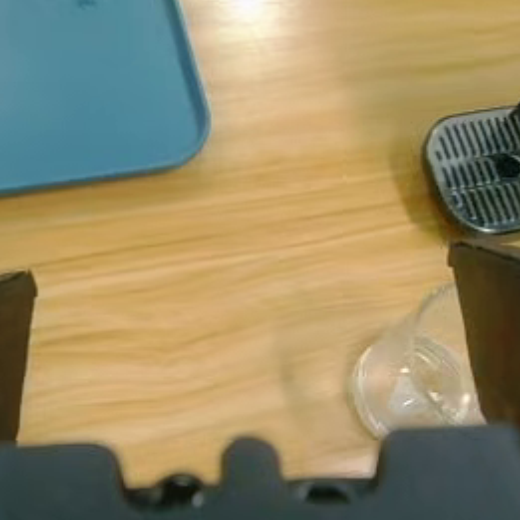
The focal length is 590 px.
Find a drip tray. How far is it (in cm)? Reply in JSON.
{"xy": [479, 152], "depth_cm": 36.6}
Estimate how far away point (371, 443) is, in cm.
32.6
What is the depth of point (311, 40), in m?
0.41
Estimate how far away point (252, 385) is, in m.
0.33
